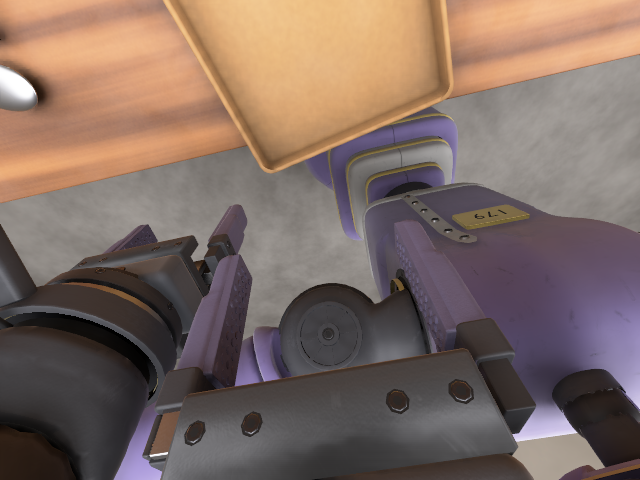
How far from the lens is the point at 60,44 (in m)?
0.196

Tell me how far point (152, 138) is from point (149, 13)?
8.7 centimetres

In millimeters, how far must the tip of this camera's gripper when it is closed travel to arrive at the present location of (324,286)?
132

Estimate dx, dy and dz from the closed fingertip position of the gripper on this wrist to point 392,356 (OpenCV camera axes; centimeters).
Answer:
(5.6, 8.4, 8.6)

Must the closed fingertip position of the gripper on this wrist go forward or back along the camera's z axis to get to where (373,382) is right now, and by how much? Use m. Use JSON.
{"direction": "back", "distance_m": 0.068}

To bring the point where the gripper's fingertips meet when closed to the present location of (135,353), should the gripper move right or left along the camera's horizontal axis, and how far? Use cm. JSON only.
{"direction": "left", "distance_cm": 7.3}

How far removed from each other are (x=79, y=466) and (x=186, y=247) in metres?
0.092

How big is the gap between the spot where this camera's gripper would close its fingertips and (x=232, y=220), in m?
0.090

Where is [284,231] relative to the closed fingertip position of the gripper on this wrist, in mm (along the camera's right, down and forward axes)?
(-162, -44, 1162)

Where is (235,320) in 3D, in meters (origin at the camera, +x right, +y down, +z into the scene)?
(-0.032, 0.031, 0.108)

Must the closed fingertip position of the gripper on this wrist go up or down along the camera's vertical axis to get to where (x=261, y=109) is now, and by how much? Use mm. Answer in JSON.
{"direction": "up", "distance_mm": 110}

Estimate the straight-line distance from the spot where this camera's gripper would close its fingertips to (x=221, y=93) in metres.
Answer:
0.146

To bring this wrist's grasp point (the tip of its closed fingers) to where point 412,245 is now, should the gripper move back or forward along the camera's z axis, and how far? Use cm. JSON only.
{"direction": "back", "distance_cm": 2.1}

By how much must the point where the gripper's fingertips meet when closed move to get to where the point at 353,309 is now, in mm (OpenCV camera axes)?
(28, 52, 104)

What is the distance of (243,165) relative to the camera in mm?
1087

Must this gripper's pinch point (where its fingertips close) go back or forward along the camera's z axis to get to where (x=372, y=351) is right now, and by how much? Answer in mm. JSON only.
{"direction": "forward", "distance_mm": 89}

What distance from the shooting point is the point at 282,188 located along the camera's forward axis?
115.9cm

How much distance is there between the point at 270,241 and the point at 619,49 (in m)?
1.205

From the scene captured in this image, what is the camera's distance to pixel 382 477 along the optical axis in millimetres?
50

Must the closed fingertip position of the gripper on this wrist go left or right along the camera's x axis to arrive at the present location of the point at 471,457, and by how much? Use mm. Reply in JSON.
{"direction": "right", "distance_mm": 27}
